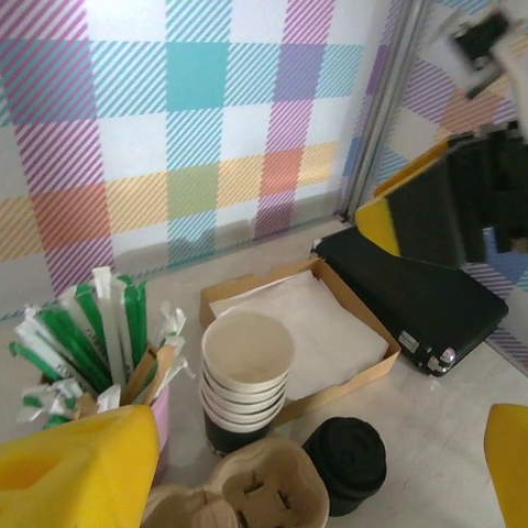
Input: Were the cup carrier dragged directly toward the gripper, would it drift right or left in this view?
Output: right
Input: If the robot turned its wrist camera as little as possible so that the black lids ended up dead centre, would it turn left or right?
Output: right
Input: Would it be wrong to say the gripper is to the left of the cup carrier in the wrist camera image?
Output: yes
